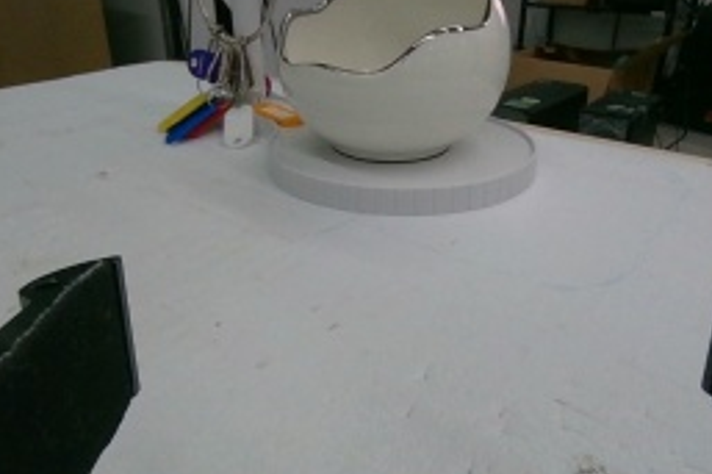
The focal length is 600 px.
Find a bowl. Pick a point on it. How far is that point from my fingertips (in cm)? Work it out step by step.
Where the fingertips would meet: at (401, 300), depth ≈ 11.2 cm
Bowl: at (439, 62), depth ≈ 29.6 cm
Ahead = object depth − fingertip depth = 29.6 − 11.2 = 18.4 cm
Right of the fingertips ≈ 3.4 cm
Down from the fingertips ≈ -10.4 cm
Total distance = √(ahead² + right² + down²) = √(18.4² + 3.4² + (-10.4)²) = 21.4 cm
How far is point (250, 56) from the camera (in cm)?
44.4
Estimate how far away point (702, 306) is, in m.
0.23
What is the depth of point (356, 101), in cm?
30.9
